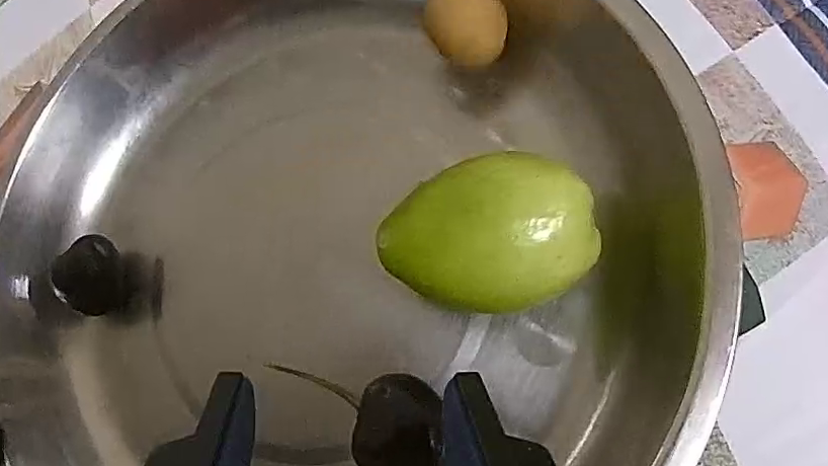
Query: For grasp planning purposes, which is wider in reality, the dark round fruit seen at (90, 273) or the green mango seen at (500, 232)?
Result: The green mango.
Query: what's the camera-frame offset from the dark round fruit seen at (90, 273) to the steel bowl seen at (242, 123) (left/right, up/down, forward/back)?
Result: Right: 4.8 cm, up: 5.0 cm and forward: 1.7 cm.
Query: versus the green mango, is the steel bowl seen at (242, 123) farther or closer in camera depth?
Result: Farther.
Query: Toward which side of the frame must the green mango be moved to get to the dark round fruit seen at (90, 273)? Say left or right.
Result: Left.
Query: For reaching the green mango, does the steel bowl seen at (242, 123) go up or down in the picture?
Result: Down.
